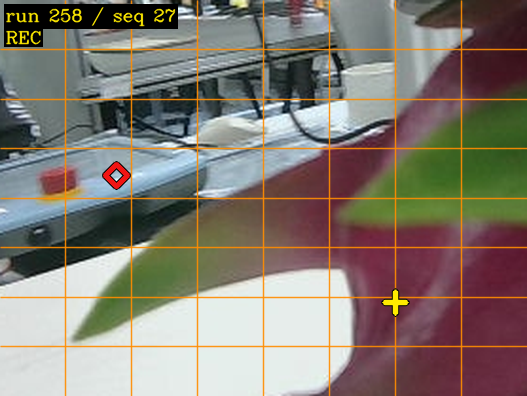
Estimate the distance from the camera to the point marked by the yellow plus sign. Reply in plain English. That's 115 mm.
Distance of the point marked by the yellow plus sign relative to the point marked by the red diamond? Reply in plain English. About 642 mm.
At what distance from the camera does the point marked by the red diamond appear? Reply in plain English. It's about 741 mm away.
